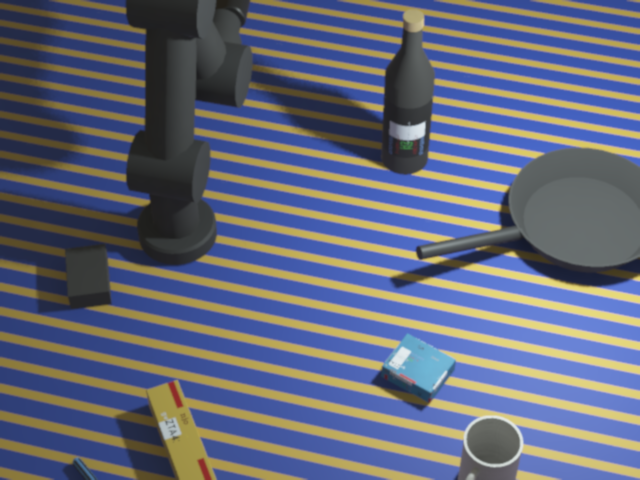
Query: Camera distance of the bottle near <408, 101> (feet)? No need to be exact. Return JSON.
Result: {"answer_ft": 7}
Query: Is the pan near <568, 211> in excess of 12 ft from the lens? Return JSON.
Result: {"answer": false}
Query: Which is nearer in depth, point <439, 65> or the box near <88, 276>? Return JSON.
Result: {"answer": "box near <88, 276>"}
Query: What's the z-distance of point <500, 126> from the camera (feet)? No need to be exact. Return JSON.
Result: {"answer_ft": 7}
